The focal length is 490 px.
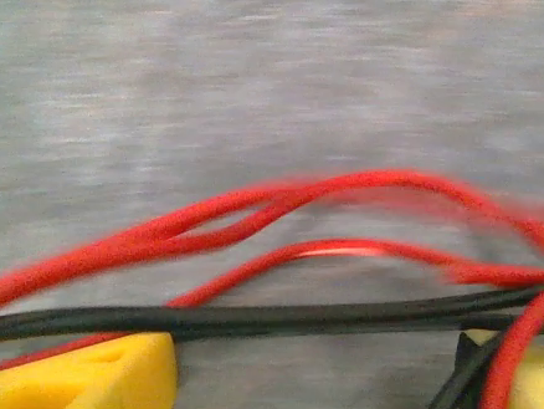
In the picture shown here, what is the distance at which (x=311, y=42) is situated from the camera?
4.70 inches

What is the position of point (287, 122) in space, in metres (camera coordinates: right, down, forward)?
(0.004, -0.019, 0.113)

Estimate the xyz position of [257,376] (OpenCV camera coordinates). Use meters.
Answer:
(-0.003, 0.034, 0.098)

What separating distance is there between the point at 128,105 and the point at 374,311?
0.238 feet

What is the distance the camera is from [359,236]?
0.346 ft

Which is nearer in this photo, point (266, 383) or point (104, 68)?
point (266, 383)

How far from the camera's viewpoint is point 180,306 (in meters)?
0.101

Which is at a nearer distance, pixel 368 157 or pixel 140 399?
pixel 140 399

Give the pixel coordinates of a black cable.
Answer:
(282, 316)

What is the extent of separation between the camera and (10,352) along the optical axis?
99 millimetres

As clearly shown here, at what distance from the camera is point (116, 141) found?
11.3cm

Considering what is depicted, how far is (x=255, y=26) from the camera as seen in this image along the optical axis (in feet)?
0.396

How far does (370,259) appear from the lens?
0.342 feet

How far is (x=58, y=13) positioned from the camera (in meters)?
0.123

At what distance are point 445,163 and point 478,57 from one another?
0.101 ft

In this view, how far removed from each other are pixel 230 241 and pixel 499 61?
80 millimetres

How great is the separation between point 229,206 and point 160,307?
0.025 meters
